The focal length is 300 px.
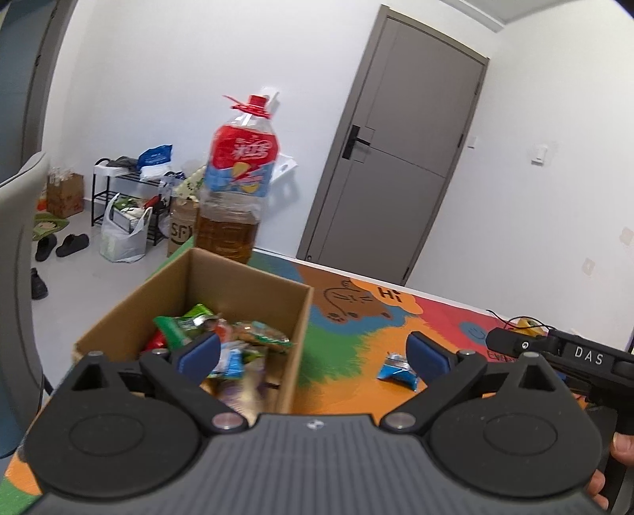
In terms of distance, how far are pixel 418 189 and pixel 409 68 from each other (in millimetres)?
857

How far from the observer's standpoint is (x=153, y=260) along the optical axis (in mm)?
1665

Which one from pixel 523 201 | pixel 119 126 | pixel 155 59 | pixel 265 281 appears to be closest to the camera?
pixel 265 281

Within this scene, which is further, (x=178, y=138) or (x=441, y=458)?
(x=178, y=138)

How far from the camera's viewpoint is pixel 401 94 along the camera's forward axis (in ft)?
5.379

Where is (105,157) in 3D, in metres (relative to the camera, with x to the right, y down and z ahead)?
(-1.602, -0.822, 1.743)

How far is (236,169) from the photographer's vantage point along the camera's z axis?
42.3 centimetres

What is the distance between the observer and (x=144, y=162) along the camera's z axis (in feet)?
5.372

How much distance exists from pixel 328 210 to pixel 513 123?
1340 millimetres

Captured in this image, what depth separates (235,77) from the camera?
1575 mm

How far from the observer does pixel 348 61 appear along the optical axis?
5.095ft

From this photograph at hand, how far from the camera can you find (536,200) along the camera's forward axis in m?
1.035

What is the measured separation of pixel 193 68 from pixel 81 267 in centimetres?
145.0

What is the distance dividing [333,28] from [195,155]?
1265 mm

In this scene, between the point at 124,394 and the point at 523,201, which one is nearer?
the point at 124,394

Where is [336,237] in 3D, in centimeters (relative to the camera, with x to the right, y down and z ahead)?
(15.5, -19.4, 206.7)

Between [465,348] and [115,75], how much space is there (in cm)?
255.7

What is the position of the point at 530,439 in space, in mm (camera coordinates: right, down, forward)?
(47, 38, 42)

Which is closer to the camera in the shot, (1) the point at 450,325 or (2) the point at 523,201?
(1) the point at 450,325

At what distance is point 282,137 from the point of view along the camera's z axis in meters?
1.768

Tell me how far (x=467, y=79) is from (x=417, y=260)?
1419 mm

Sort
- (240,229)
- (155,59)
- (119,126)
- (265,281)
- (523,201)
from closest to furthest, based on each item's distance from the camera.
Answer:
(265,281), (240,229), (523,201), (155,59), (119,126)

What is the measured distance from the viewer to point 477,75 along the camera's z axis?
1.539 m
